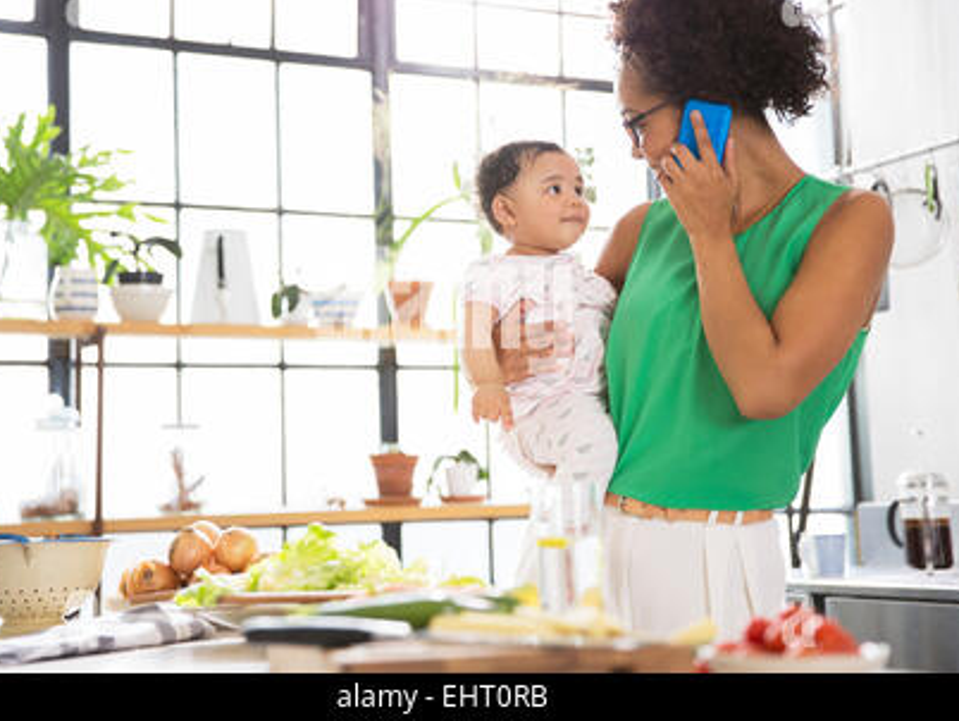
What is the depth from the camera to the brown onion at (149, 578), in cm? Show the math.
Edges: (118, 587), (179, 579)
Actual size across the line of sight ≈ 9.2 cm
Size in the image = √((179 - 118)² + (587 - 579)²) = 62 px
Focal length ≈ 1280 px
Distance = focal length × actual size / size in the image = 1280 × 9.2 / 62 = 189.9 cm
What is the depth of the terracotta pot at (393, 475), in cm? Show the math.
Edges: (393, 450), (393, 500)
Actual size across the line of sight ≈ 14.9 cm
Size in the image = 500 - 450 = 50 px
Distance = focal length × actual size / size in the image = 1280 × 14.9 / 50 = 381.4 cm
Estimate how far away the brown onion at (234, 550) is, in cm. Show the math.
Edges: (213, 552), (260, 552)
Actual size across the line of sight ≈ 6.9 cm
Size in the image = 260 - 213 = 47 px
Distance = focal length × actual size / size in the image = 1280 × 6.9 / 47 = 187.9 cm
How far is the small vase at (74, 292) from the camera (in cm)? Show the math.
Edges: (74, 265), (74, 320)
Actual size across the line of sight ≈ 14.0 cm
Size in the image = 320 - 265 = 55 px
Distance = focal length × actual size / size in the image = 1280 × 14.0 / 55 = 325.8 cm
